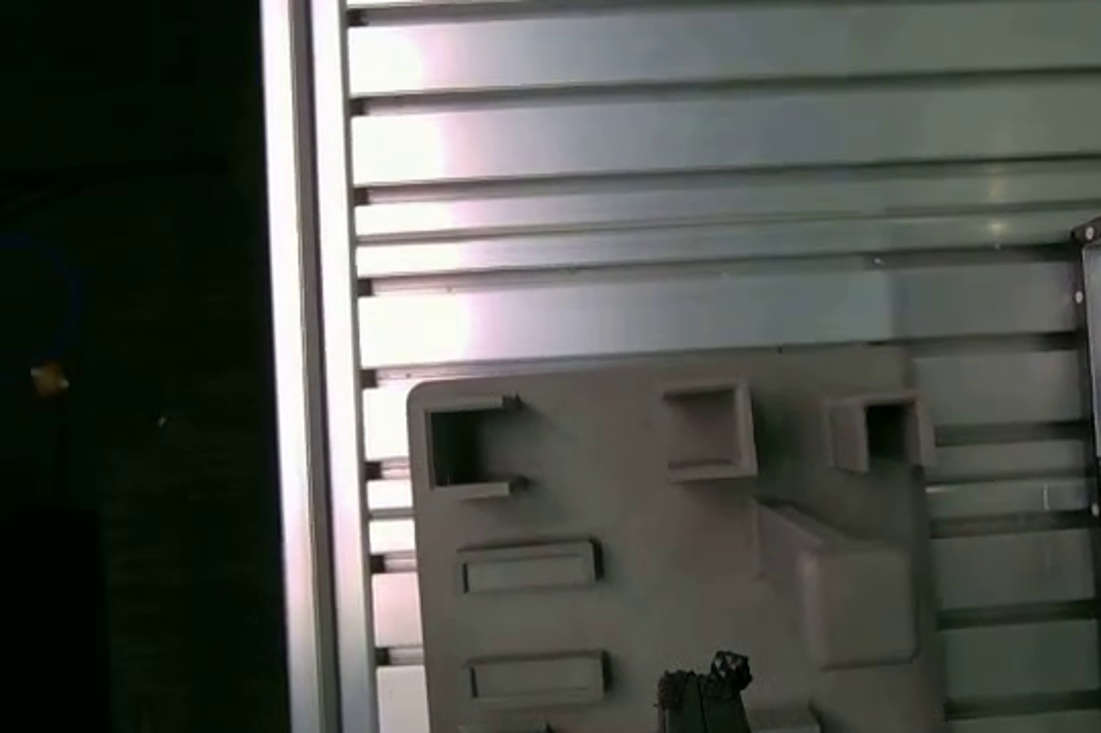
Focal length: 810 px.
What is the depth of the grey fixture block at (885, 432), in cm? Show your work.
True size ~ 4.2 cm
Opposite edges: (828, 435), (932, 430)
Size in the image = sqrt((932 - 828)**2 + (435 - 430)**2) = 104 px
Depth = focal length * true size / size in the image = 810 * 4.2 / 104 = 32.7 cm
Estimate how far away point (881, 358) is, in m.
0.35
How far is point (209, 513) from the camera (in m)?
1.15
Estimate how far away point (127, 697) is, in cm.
114.0
